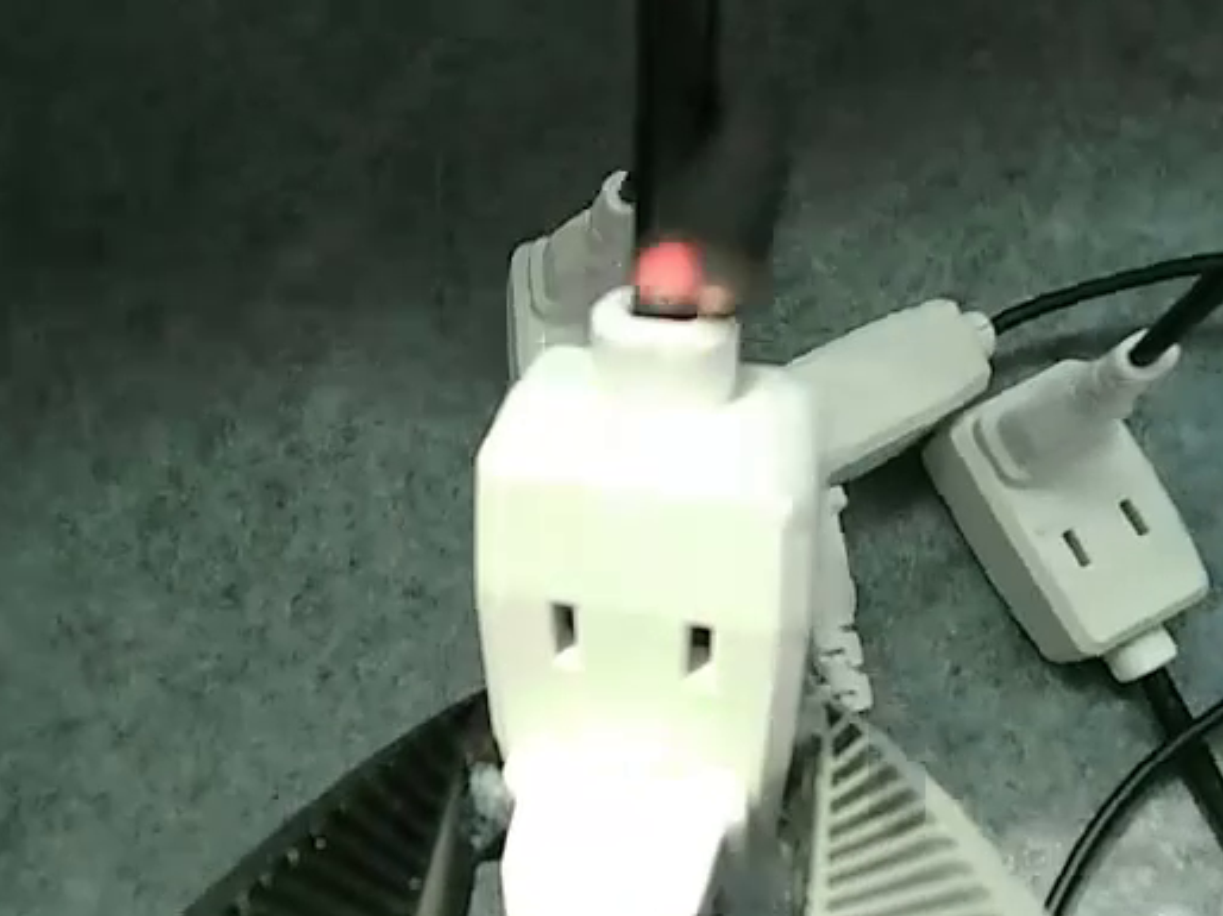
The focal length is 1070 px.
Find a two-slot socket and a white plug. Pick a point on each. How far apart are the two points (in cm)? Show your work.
Two-slot socket: pixel (565, 617), depth ≈ 11.2 cm
White plug: pixel (1055, 498), depth ≈ 19.3 cm
Difference across the image ≈ 8.8 cm
Depth difference = 19.3 − 11.2 = 8.1 cm
Total distance = √(difference across the image² + depth difference²) = √(8.8² + 8.1²) = 12.0 cm
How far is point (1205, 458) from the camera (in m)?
0.215
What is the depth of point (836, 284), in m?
0.224
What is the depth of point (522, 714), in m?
0.118
